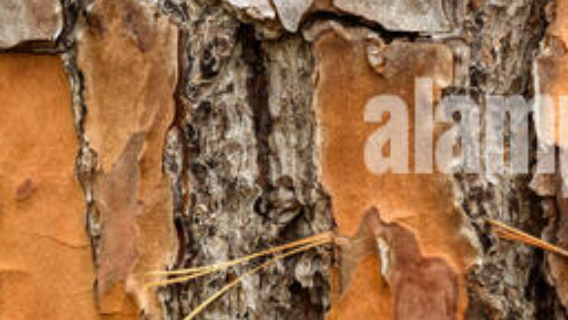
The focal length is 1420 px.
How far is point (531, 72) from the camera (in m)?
0.599
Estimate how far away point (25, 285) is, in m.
0.602
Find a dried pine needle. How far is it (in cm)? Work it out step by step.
Pixel: (238, 261)
Endpoints: (151, 283), (333, 236)
Size in pixels = √((333 - 151)² + (283 - 236)²) = 188 px
Physical size ≈ 8.0 cm
Distance = focal length × physical size / size in pixels = 1420 × 8.0 / 188 = 60.4 cm
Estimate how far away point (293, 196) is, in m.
0.606
